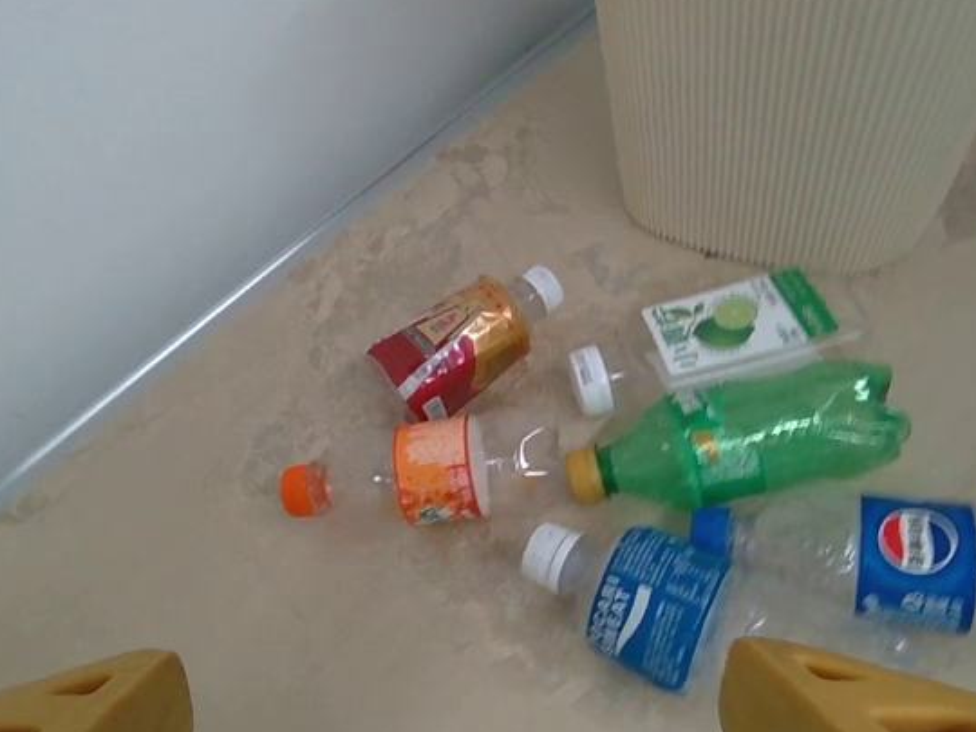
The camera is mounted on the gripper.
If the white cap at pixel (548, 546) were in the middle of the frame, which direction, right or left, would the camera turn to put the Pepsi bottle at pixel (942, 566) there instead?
right
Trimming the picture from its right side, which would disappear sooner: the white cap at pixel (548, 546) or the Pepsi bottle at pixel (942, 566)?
the Pepsi bottle
